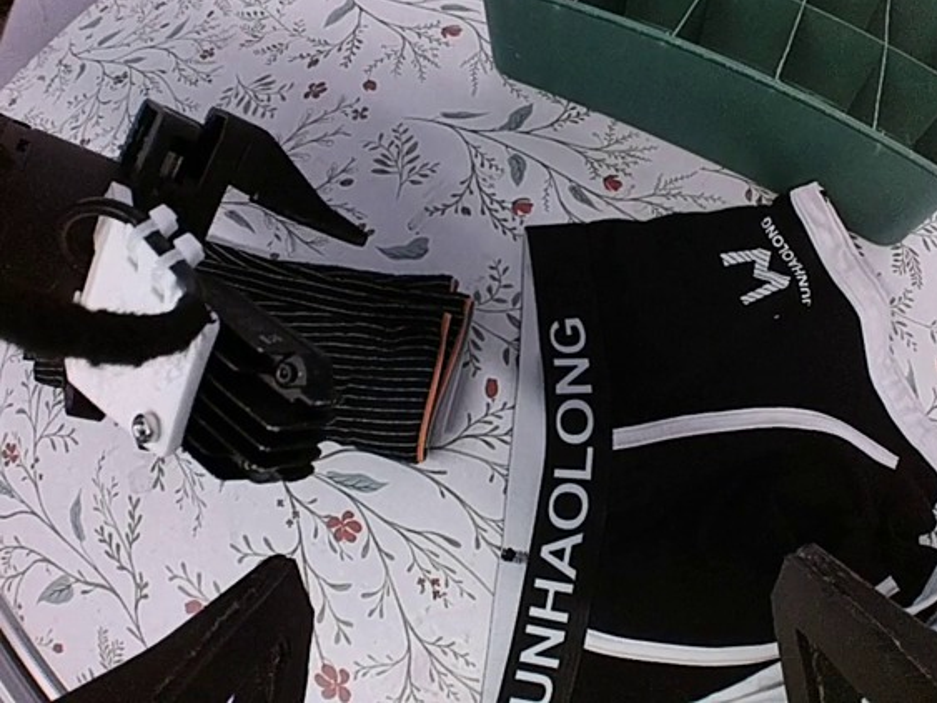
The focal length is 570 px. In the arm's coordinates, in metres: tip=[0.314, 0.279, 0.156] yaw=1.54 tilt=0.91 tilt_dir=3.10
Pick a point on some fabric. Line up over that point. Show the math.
Fabric: pixel (729, 418)
Where the gripper would land: (540, 575)
Offset right in the image ≈ 0.088 m
Offset up in the image ≈ 0.066 m
Image right, in the arm's axes = (cos(yaw), sin(yaw)) = (cos(1.54), sin(1.54)) = (0.031, 1.000)
Image up, in the arm's axes = (-sin(yaw), cos(yaw)) = (-1.000, 0.031)
Move = offset right × image right + offset up × image up = 0.088 × (0.031, 1.000) + 0.066 × (-1.000, 0.031) = (-0.063, 0.090) m
Target = tip + move = (0.314, 0.279) + (-0.063, 0.090) = (0.251, 0.369) m
Length of the move = √((-0.063)² + 0.090²) = 0.110 m
Lined up to begin with (within 0.02 m)? 0.110 ≥ 0.02, so no
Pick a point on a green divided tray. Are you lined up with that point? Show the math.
Green divided tray: pixel (753, 35)
Where the gripper would land: (540, 575)
Offset right in the image ≈ 0.147 m
Offset up in the image ≈ 0.306 m
Image right, in the arm's axes = (cos(yaw), sin(yaw)) = (cos(1.54), sin(1.54)) = (0.031, 1.000)
Image up, in the arm's axes = (-sin(yaw), cos(yaw)) = (-1.000, 0.031)
Move = offset right × image right + offset up × image up = 0.147 × (0.031, 1.000) + 0.306 × (-1.000, 0.031) = (-0.301, 0.156) m
Target = tip + move = (0.314, 0.279) + (-0.301, 0.156) = (0.013, 0.435) m
Length of the move = √((-0.301)² + 0.156²) = 0.339 m
Lined up (within 0.02 m)? 0.339 ≥ 0.02, so no
